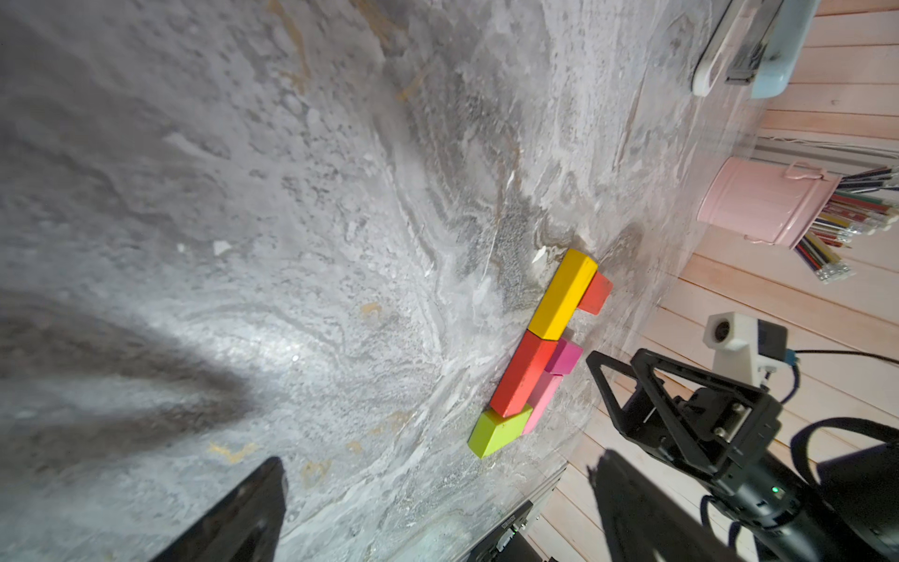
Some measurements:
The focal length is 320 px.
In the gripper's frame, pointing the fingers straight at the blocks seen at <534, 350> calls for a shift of 64 mm right and 46 mm down.
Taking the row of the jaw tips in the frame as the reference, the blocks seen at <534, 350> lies above it.
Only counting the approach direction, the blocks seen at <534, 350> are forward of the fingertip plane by 113 mm.
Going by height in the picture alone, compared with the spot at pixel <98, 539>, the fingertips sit higher.
